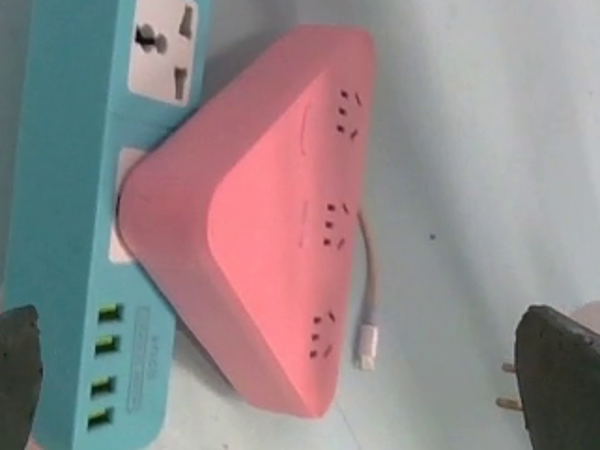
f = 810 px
Need depth of the point at (x=45, y=368) from the camera. A rough figure will do. Tell me briefly.

0.23 meters.

How much distance separates the camera from the point at (x=436, y=413)? A rough figure will do. Tell me briefly.

Depth: 0.42 meters.

Seen from the camera, which is farther off, the point at (x=32, y=198) or the point at (x=395, y=288)? Tell me briefly.

Looks like the point at (x=395, y=288).

